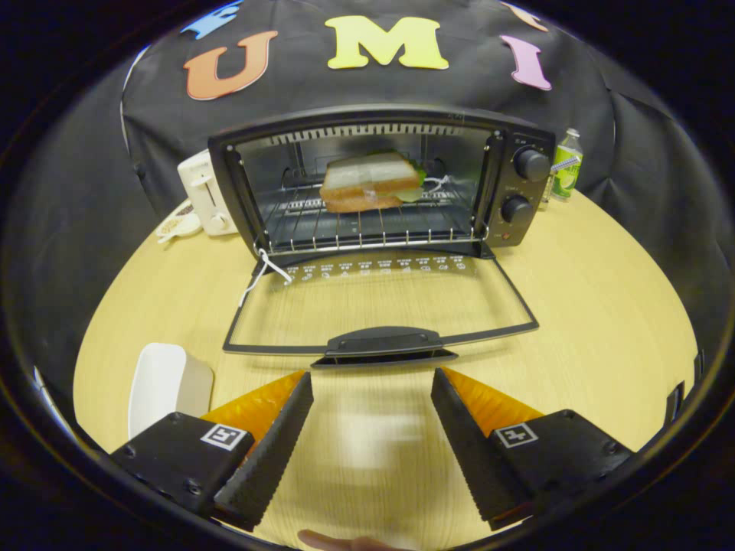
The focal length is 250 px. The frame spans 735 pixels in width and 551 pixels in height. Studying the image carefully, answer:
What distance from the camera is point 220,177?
18.5 cm

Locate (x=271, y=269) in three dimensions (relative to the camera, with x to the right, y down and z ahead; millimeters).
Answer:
(-107, -8, 267)

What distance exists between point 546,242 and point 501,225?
0.442 ft

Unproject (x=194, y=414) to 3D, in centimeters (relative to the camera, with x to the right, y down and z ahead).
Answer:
(-14.0, 12.4, 13.2)

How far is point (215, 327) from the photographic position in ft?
0.729

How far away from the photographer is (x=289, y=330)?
218 millimetres

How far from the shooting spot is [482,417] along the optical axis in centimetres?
8.2

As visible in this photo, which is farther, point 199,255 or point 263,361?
point 199,255

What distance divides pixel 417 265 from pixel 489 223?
0.322ft

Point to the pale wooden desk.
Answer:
(604, 306)

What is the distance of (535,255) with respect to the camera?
11.22 inches

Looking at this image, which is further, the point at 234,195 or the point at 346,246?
the point at 346,246

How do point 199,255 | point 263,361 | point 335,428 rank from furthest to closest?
1. point 199,255
2. point 263,361
3. point 335,428

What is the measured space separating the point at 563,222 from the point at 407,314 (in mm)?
388

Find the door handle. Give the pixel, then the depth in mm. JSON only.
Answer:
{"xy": [382, 341], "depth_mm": 169}

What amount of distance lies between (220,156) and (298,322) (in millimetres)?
191

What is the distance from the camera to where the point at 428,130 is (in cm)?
16.8

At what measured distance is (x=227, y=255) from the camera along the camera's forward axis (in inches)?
12.43

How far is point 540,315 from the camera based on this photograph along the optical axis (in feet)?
0.697
